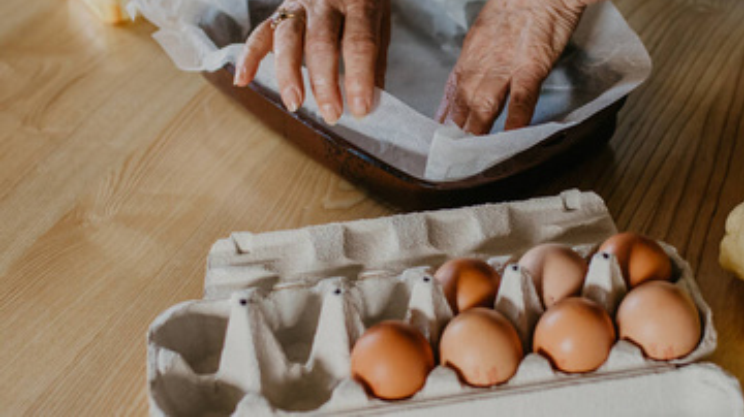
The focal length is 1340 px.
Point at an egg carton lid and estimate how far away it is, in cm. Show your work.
Position in the image: (404, 240)
Edges: (209, 269), (606, 215)
Size in pixels = √((606 − 209)² + (269 − 215)²) = 401 px
Physical size ≈ 24.7 cm
Distance = focal length × physical size / size in pixels = 1340 × 24.7 / 401 = 82.5 cm
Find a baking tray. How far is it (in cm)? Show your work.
Position in the image: (410, 184)
Edges: (203, 73), (583, 159)
Size in pixels = √((583 − 203)² + (159 − 73)²) = 390 px
Physical size ≈ 25.7 cm
Distance = focal length × physical size / size in pixels = 1340 × 25.7 / 390 = 88.3 cm
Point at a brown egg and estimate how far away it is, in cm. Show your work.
Position in the image: (575, 335)
Edges: (534, 337), (614, 333)
Size in pixels = √((614 − 534)² + (337 − 333)²) = 80 px
Physical size ≈ 4.3 cm
Distance = focal length × physical size / size in pixels = 1340 × 4.3 / 80 = 72.0 cm
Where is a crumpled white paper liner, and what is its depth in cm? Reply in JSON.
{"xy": [414, 52], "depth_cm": 104.4}
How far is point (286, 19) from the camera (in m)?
0.941
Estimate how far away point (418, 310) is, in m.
0.745
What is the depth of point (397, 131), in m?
0.882
